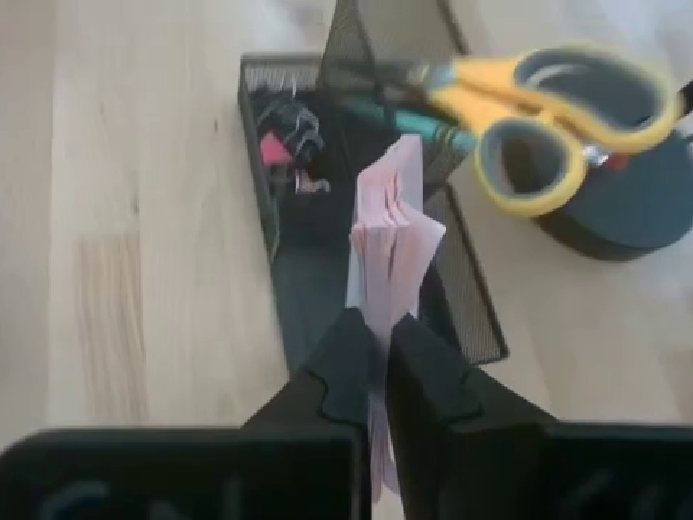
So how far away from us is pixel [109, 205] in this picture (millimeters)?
268 millimetres
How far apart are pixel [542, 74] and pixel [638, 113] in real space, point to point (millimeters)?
50 millimetres
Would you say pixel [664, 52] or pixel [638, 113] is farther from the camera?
pixel [664, 52]
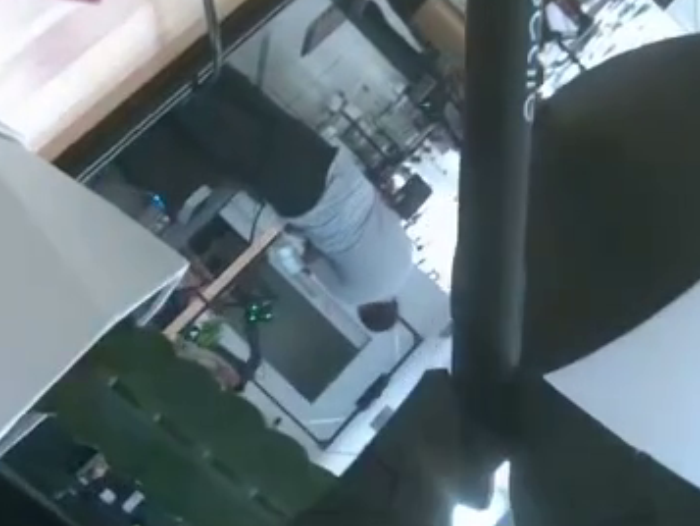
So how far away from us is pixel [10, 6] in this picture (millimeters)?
318 millimetres
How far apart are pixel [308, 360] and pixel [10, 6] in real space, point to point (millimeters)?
3444 millimetres
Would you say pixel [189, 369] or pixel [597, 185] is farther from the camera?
pixel [189, 369]
